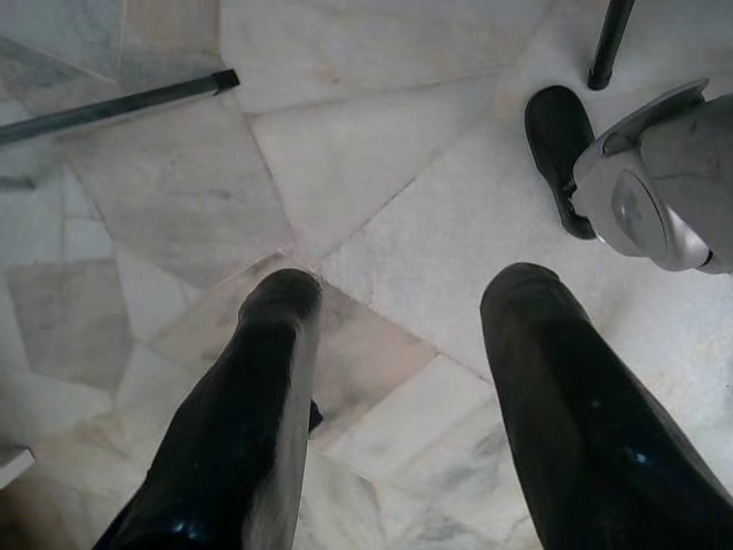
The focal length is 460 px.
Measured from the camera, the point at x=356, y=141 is 60.0 cm away.
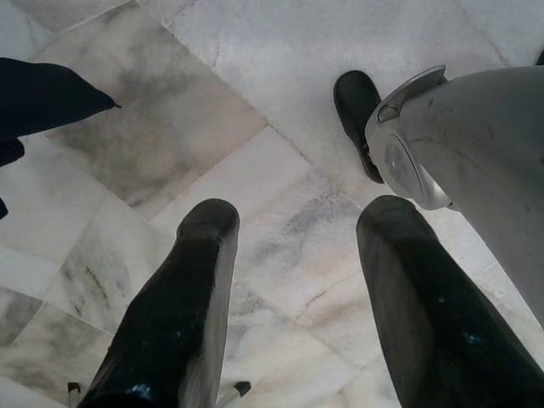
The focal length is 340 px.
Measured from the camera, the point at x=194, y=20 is 53.5 cm away.
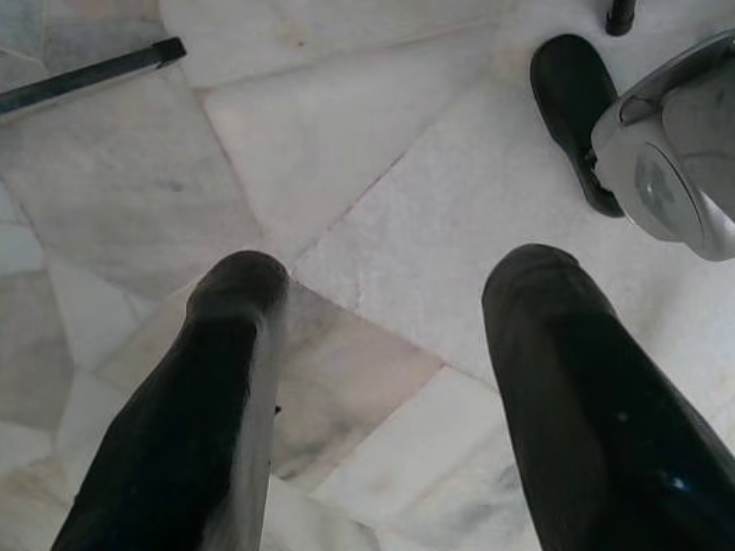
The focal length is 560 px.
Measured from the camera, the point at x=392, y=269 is 65.5 cm away.
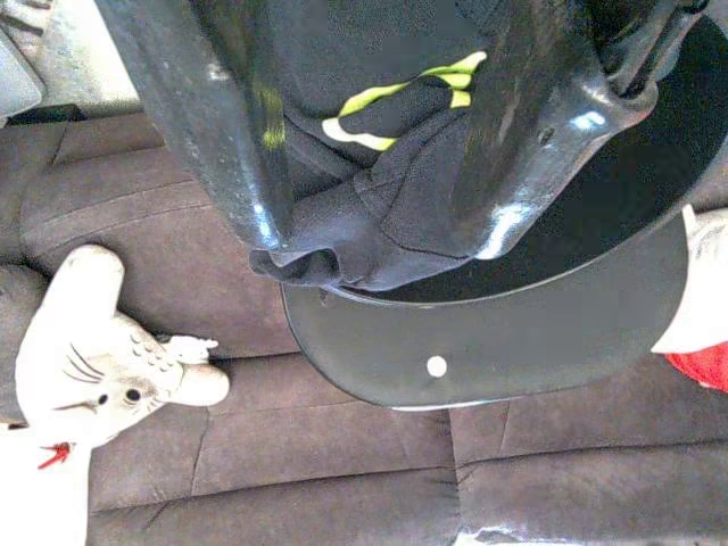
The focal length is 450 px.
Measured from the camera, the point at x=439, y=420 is 104.4 cm away.
